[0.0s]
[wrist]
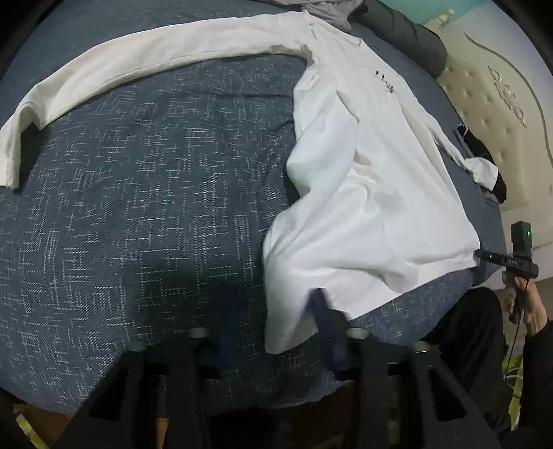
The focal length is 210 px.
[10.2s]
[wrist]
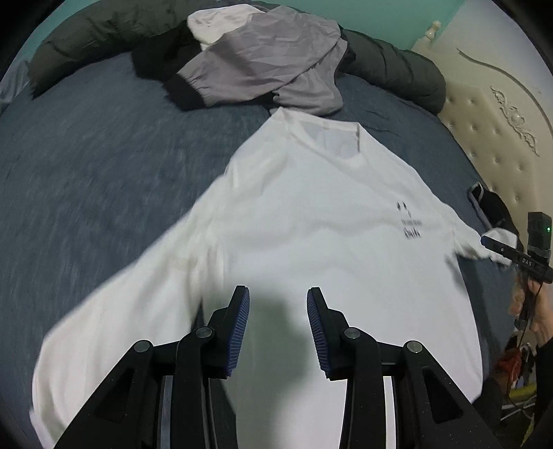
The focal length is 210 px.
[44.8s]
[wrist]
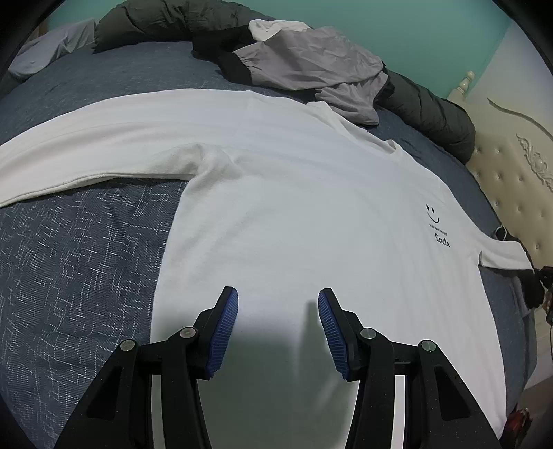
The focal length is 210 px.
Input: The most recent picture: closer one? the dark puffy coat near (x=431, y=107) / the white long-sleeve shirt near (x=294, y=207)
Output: the white long-sleeve shirt
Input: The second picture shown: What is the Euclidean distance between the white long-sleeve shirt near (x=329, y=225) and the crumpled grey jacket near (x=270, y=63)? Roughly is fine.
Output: 31 cm
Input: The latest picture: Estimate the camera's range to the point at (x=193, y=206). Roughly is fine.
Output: 13 cm
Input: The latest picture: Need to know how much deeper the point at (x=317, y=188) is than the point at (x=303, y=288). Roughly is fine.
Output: 5 cm
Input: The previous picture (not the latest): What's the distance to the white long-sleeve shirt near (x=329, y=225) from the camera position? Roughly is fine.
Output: 26 cm
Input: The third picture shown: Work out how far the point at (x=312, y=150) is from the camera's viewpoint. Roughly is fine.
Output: 22 cm
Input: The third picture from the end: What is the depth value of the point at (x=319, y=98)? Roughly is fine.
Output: 21 cm
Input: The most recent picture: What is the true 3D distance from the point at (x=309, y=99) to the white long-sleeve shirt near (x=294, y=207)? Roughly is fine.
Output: 30 cm
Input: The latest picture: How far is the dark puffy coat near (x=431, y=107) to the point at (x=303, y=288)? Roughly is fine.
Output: 101 cm
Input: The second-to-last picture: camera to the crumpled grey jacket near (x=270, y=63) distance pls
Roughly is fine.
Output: 29 cm
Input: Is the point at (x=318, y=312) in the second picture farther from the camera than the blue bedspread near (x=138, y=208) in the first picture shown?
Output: no
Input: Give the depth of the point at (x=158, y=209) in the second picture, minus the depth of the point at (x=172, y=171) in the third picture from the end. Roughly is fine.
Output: 8 cm
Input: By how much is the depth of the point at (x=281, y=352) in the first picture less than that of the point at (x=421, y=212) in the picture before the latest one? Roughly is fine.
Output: 23 cm
